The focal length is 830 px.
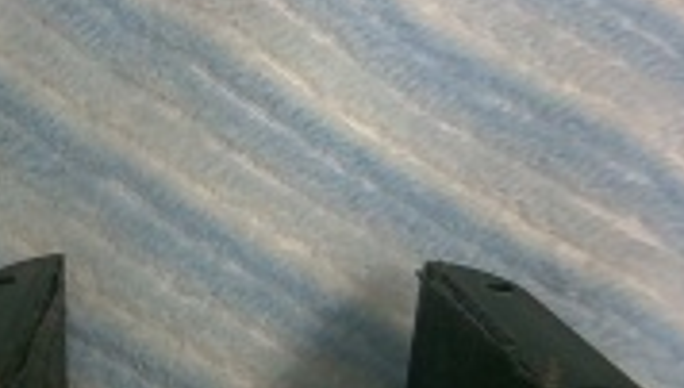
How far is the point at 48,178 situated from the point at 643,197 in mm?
83

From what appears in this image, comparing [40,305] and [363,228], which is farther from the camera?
[363,228]

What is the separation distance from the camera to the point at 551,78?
0.427ft

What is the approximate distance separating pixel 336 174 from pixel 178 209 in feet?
0.07

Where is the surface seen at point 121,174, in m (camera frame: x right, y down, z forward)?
(-0.030, -0.003, 0.112)

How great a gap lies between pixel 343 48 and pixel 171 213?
3.4cm

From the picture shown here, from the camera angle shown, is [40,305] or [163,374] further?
[163,374]

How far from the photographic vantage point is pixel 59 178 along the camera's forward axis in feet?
0.36

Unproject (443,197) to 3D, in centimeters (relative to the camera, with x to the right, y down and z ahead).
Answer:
(1.3, 0.1, 12.3)

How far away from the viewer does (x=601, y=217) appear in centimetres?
12.7

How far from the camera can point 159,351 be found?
4.27 inches

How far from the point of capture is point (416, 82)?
0.12 metres

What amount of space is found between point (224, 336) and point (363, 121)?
0.118 ft

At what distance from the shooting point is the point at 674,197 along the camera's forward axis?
0.424 ft

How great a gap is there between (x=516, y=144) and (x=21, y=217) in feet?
0.23

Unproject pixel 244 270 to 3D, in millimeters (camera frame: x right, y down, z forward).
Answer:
(-14, 10, 114)

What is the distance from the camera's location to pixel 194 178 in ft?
0.38

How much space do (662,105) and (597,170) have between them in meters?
0.01

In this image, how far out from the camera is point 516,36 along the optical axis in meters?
0.13

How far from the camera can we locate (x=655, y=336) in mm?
125
